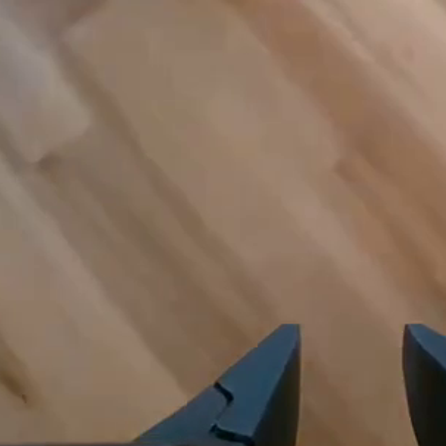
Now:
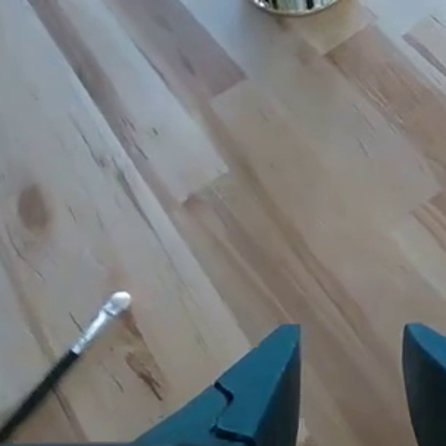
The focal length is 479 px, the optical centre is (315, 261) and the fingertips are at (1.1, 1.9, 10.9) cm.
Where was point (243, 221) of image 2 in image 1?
[120, 189]
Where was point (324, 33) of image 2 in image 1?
out of view
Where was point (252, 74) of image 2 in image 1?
out of view
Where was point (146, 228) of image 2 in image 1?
out of view
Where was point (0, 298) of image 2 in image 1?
out of view
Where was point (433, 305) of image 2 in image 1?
[337, 285]
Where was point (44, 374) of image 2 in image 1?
out of view
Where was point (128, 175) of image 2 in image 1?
out of view
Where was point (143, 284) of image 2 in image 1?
out of view
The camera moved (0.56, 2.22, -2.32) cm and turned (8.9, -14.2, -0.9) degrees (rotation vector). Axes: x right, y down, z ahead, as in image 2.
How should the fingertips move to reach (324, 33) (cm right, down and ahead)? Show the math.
Match in image 1: out of view, so can't triangulate
Estimated depth ≈ 29.7 cm
Right of the camera ≈ 0.6 cm
Down from the camera ≈ -14.3 cm
From the fingertips = (right, down, depth) − fingertips = (0.6, -14.3, 29.7) − (1.1, 1.9, 10.9) = (-0.5, -16.2, 18.8) cm
Between the fingers? no
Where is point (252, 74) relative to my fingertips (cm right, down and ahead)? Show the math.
Match in image 1: out of view, so can't triangulate
Estimated depth ≈ 29.3 cm
Right of the camera = (x − centre x) × depth ÷ focal length = (252 − 315) × 29.3 ÷ 479 = -3.9 cm
Down from the camera = (y − centre y) × depth ÷ focal length = (74 − 261) × 29.3 ÷ 479 = -11.4 cm
From the fingertips = (right, down, depth) − fingertips = (-3.9, -11.4, 29.3) − (1.1, 1.9, 10.9) = (-5.0, -13.3, 18.4) cm
Between the fingers? no
